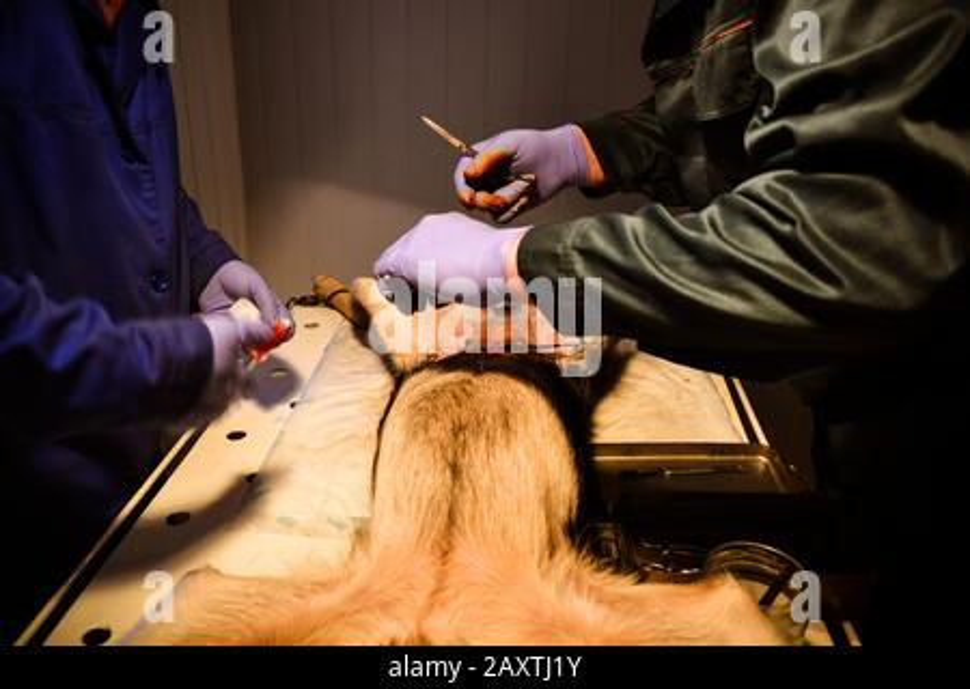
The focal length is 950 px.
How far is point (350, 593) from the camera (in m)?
0.669
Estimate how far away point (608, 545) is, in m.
0.749
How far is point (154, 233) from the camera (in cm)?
82.7
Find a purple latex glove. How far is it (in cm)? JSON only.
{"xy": [451, 250], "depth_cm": 82.1}
